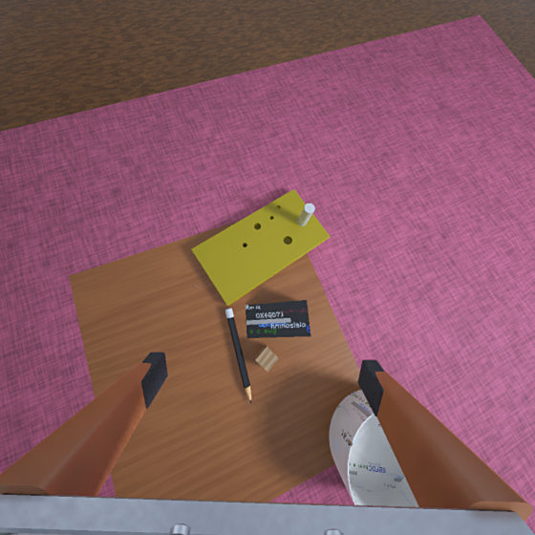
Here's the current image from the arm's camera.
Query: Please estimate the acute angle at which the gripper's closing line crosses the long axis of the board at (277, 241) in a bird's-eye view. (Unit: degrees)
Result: 37°.
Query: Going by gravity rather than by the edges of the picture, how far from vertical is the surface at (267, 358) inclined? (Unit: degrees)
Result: 90°.
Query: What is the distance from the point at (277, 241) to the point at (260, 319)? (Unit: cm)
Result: 13 centimetres.
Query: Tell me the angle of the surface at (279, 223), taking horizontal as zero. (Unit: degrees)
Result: 0°.
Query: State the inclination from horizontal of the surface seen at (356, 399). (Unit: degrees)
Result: 86°.
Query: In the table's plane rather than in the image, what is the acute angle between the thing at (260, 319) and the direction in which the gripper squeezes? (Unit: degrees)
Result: 6°.
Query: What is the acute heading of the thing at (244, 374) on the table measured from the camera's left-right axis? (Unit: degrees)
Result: 74°.
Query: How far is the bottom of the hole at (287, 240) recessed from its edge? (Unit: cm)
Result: 1 centimetre.
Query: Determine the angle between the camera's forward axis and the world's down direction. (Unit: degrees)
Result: 13°.
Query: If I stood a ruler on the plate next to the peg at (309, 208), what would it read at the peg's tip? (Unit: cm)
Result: 5 centimetres.
